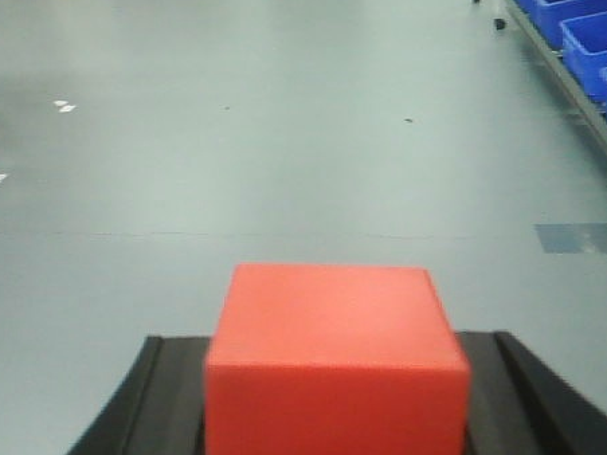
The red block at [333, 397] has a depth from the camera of 0.3 ft.
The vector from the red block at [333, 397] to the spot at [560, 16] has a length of 7.9 ft.
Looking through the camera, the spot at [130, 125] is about 8.3 ft away.
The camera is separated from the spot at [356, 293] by 0.3 ft.
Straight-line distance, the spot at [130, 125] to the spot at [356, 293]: 8.3 ft.
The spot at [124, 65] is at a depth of 10.0 ft.
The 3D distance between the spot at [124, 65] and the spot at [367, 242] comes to 5.7 ft.
